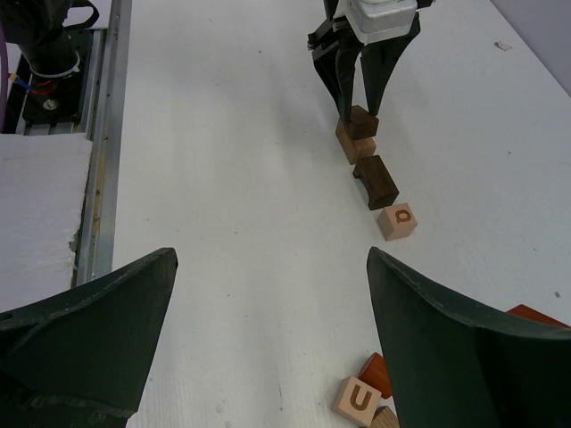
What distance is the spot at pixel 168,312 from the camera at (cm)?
34.8 centimetres.
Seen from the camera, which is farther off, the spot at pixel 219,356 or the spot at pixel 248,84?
The spot at pixel 248,84.
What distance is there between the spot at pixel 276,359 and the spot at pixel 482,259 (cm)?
26.4 centimetres.
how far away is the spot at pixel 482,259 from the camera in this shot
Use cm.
40.5 centimetres.
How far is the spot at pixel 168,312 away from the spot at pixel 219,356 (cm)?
6.8 centimetres.
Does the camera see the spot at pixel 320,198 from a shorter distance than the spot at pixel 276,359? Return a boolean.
False
